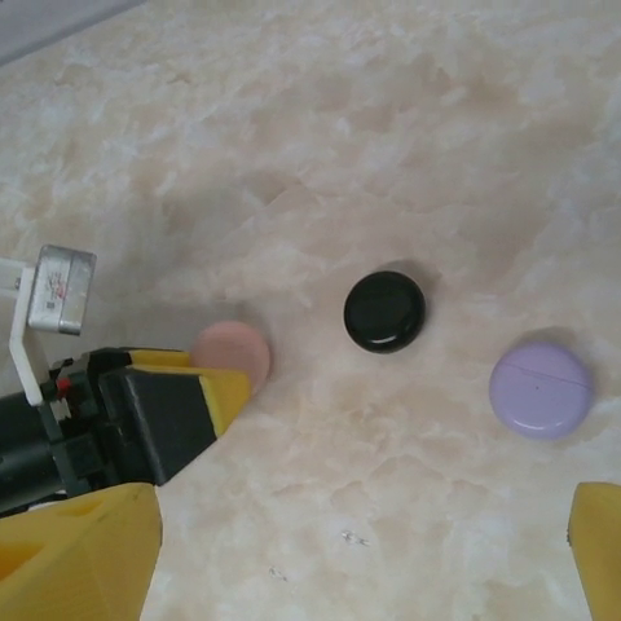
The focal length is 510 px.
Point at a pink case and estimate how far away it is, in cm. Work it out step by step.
Pixel: (232, 348)
Endpoints: (199, 335), (271, 367)
Size in the image = √((271 − 199)² + (367 − 335)²) = 79 px
True size ≈ 4.9 cm
Depth = focal length × true size ÷ size in the image = 510 × 4.9 ÷ 79 = 31.6 cm
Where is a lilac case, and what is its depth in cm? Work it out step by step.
Pixel: (540, 390)
Endpoints: (498, 361), (584, 418)
Size in the image = √((584 − 498)² + (418 − 361)²) = 103 px
True size ≈ 4.9 cm
Depth = focal length × true size ÷ size in the image = 510 × 4.9 ÷ 103 = 24.3 cm
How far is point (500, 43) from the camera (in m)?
0.34
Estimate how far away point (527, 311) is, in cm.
28.1
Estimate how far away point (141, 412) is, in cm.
25.5
